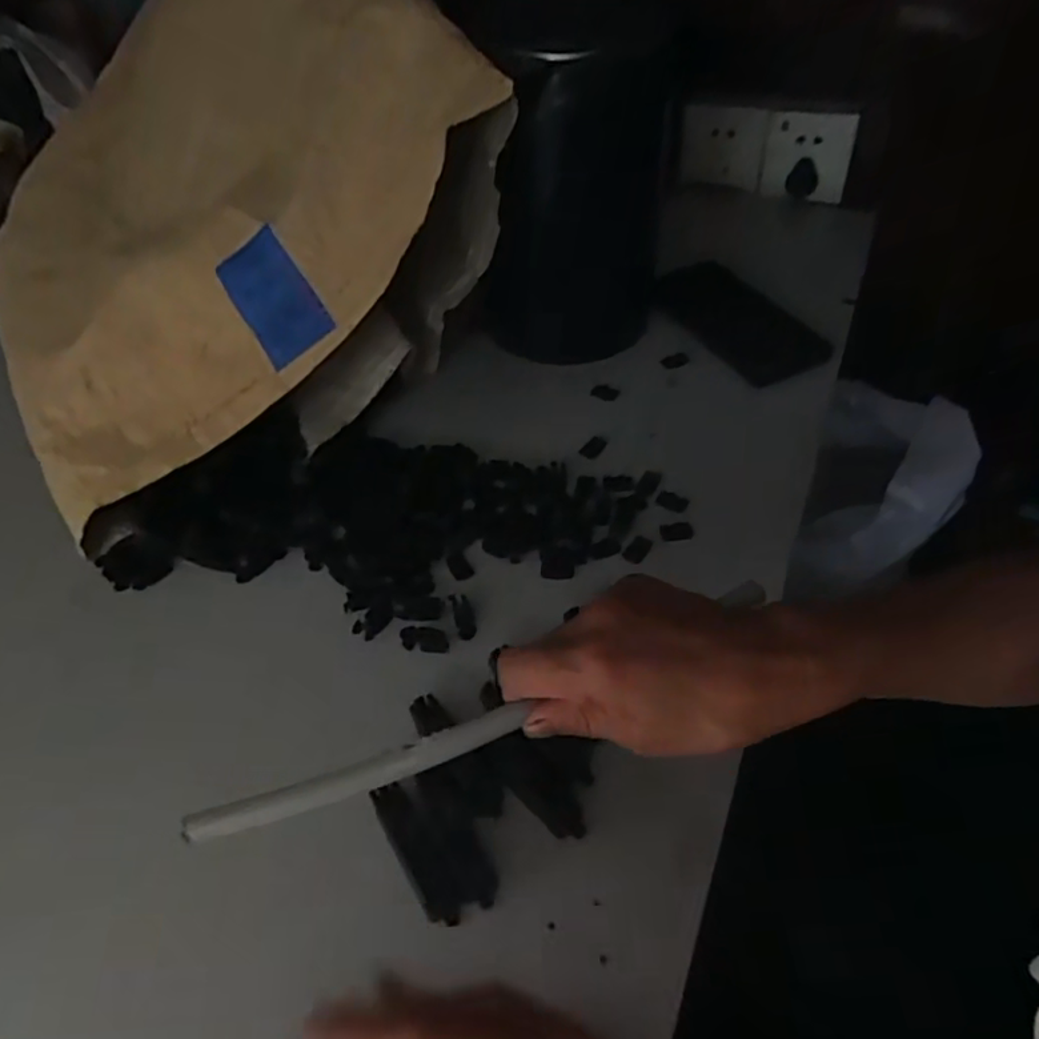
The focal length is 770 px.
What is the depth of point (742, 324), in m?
0.642
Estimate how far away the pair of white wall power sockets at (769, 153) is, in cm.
76.5
